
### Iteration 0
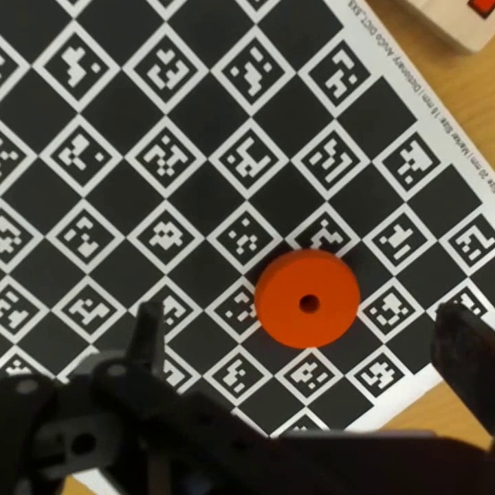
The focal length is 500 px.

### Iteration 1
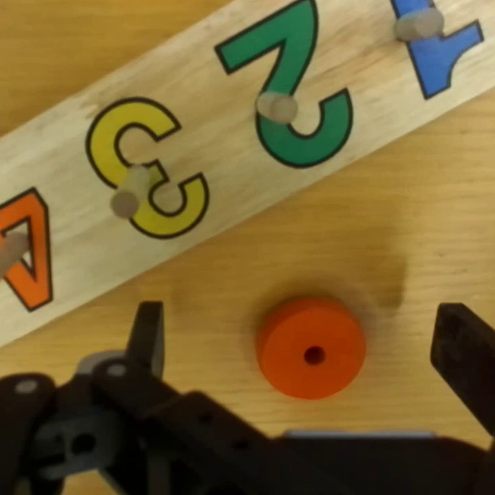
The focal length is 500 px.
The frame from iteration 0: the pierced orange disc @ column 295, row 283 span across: 3.7 cm
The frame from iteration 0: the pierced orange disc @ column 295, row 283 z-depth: 17.5 cm
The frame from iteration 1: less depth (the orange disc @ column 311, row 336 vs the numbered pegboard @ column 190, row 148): the numbered pegboard
